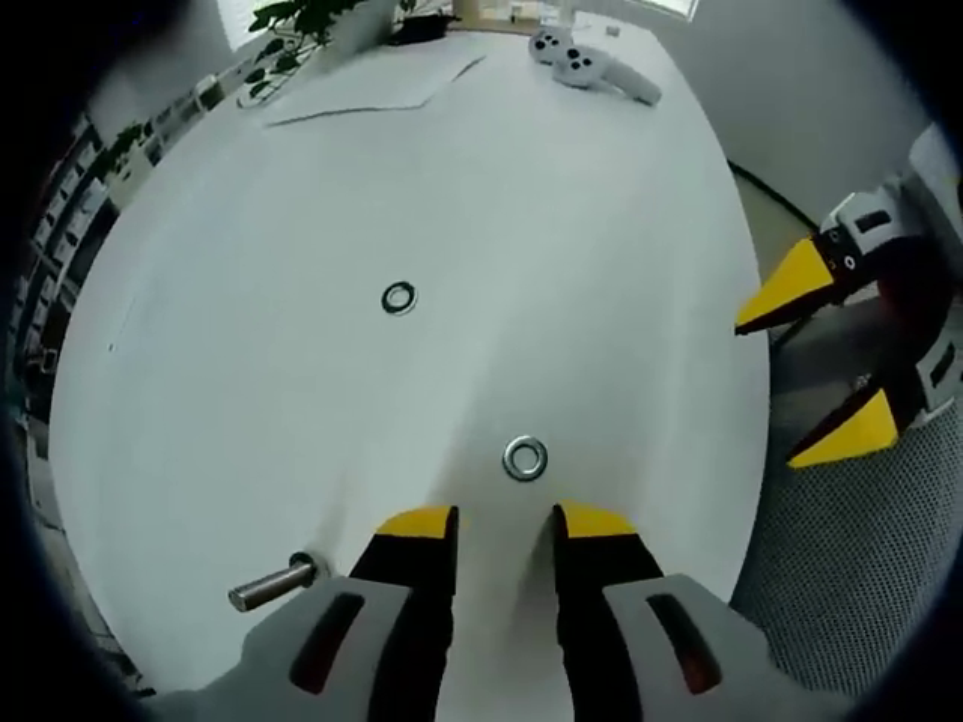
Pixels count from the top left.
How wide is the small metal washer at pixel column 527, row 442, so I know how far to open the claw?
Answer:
19 mm
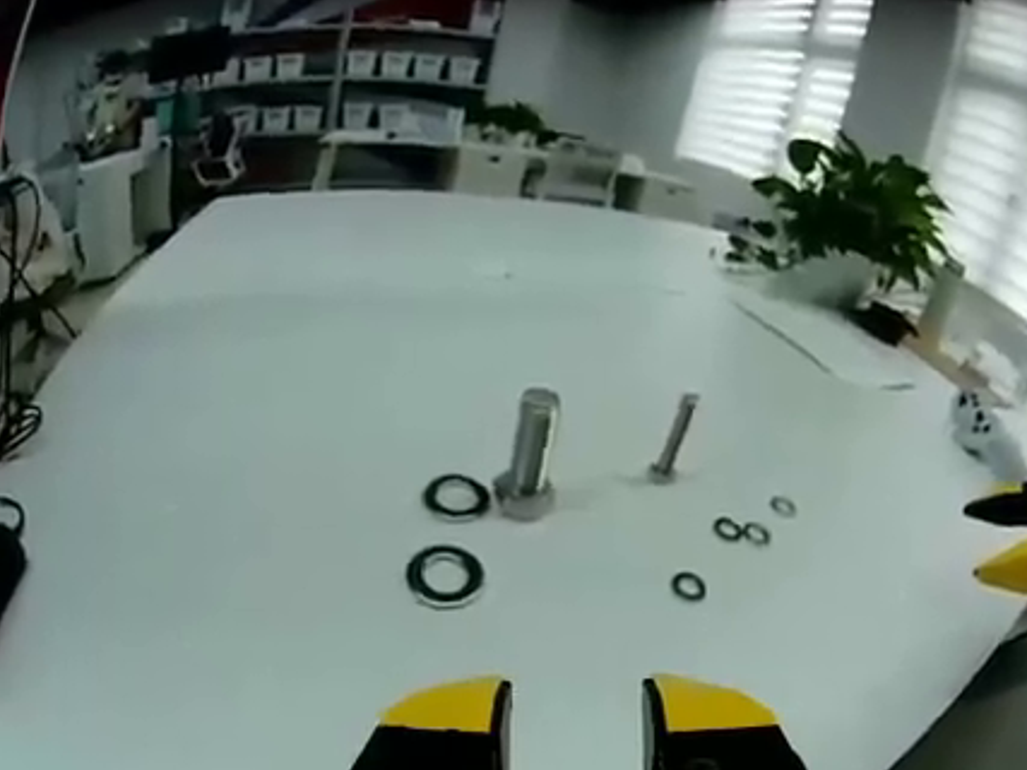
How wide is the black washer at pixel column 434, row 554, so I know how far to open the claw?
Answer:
36 mm
